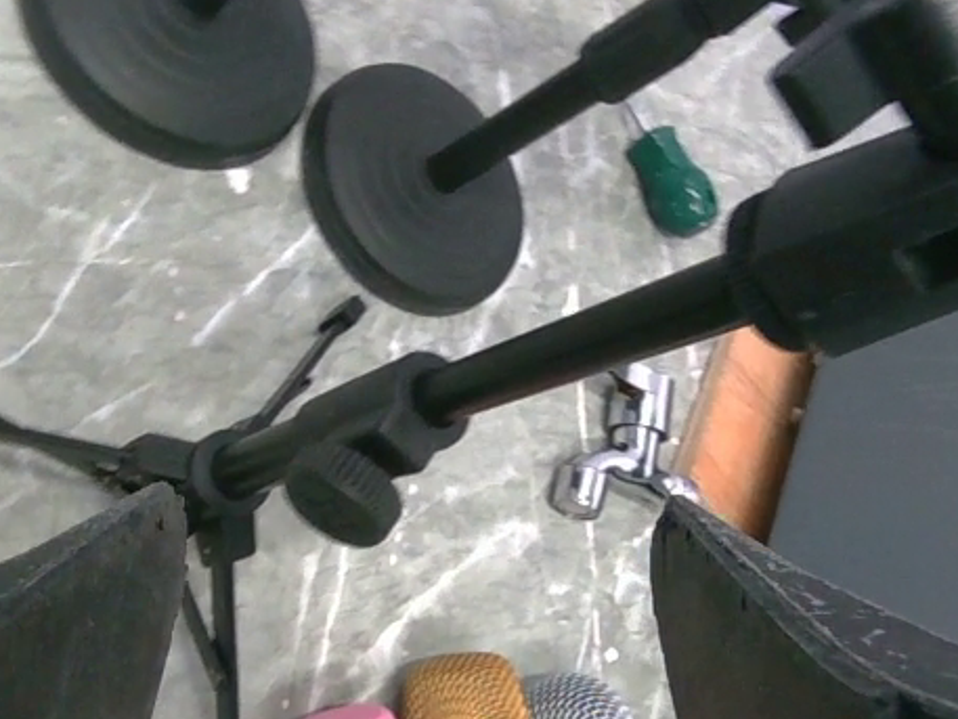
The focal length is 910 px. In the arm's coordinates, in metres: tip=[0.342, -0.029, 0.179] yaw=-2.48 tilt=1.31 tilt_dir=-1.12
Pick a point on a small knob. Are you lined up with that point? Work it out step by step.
Small knob: at (342, 495)
Going straight down, the gripper lands at: (369, 522)
Gap right in the image ≈ -0.006 m
Gap up in the image ≈ 0.004 m
Image right, in the arm's axes = (cos(yaw), sin(yaw)) = (cos(-2.48), sin(-2.48)) = (-0.789, -0.614)
Image up, in the arm's axes = (-sin(yaw), cos(yaw)) = (0.614, -0.789)
Move = gap right × image right + gap up × image up = -0.006 × (-0.789, -0.614) + 0.004 × (0.614, -0.789) = (0.007, 0.001) m
New position = tip + move = (0.342, -0.029) + (0.007, 0.001) = (0.349, -0.028) m
Distance to move = √(0.007² + 0.001²) = 0.007 m
Lined up (within 0.02 m)? 0.007 < 0.02, so yes
